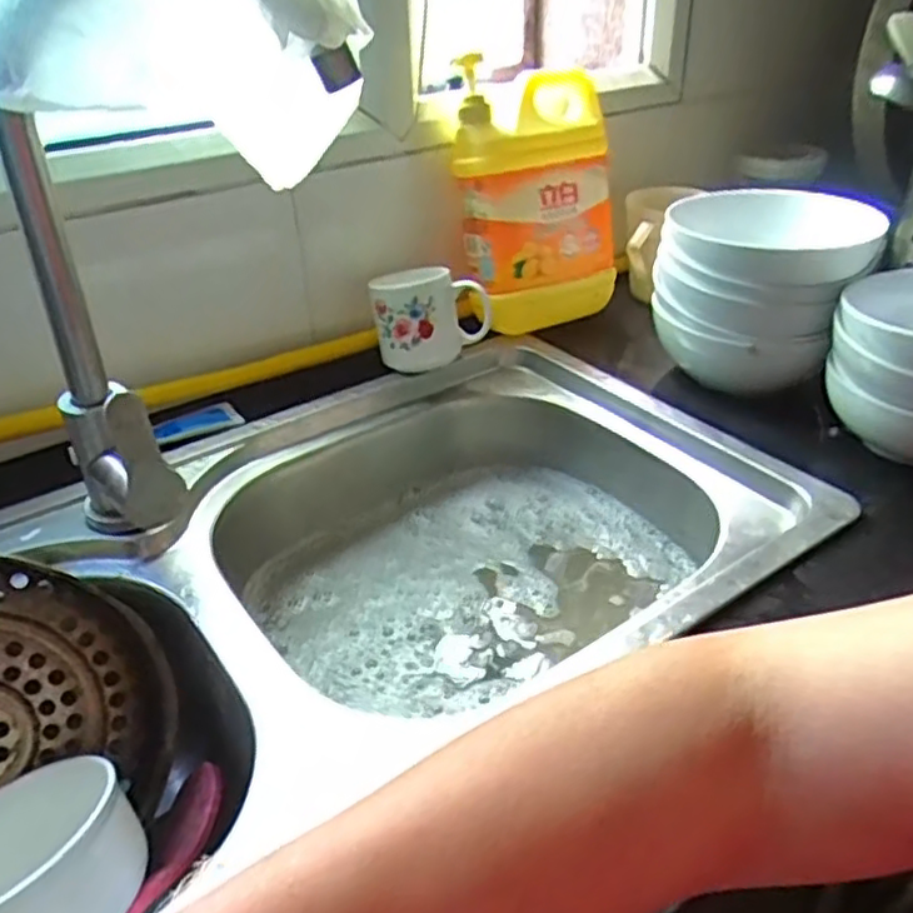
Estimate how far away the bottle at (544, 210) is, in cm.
76.2
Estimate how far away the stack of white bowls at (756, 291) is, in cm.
67.6
